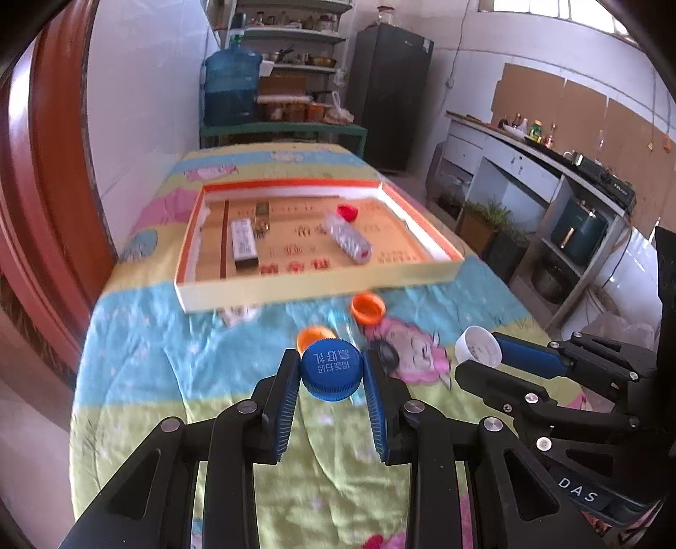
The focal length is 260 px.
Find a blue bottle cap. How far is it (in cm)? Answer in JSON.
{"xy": [332, 368], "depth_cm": 11.4}
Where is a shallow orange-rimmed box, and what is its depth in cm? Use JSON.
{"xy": [249, 288], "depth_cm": 20.8}
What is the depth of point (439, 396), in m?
0.181
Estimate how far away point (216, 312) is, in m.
0.211
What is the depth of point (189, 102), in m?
0.607
